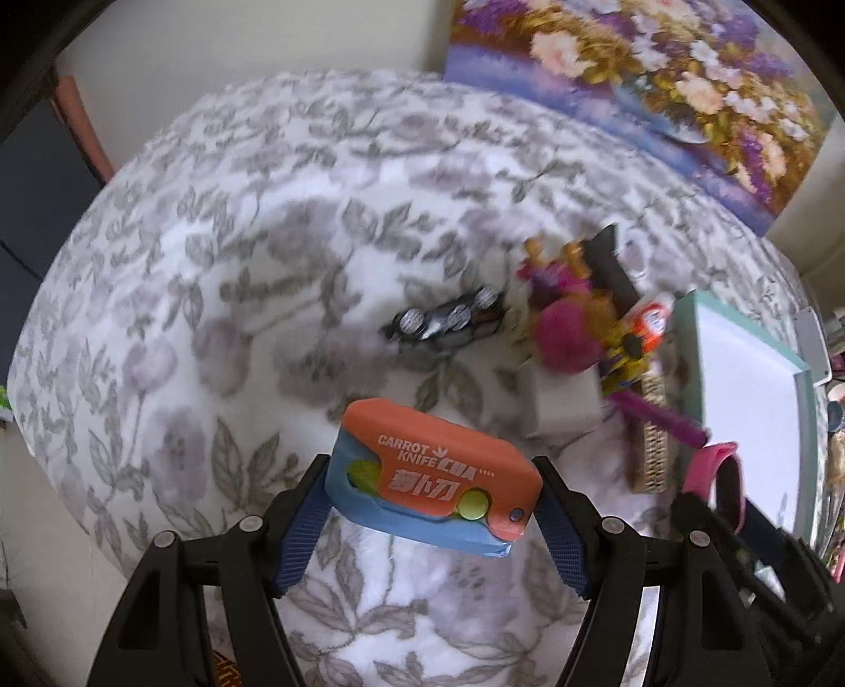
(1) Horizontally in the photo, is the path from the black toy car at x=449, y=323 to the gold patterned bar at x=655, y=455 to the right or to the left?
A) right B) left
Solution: A) right
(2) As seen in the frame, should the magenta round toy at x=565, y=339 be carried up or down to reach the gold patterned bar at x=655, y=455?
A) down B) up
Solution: A) down
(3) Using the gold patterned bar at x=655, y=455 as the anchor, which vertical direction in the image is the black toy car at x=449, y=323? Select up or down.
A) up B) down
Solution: A) up
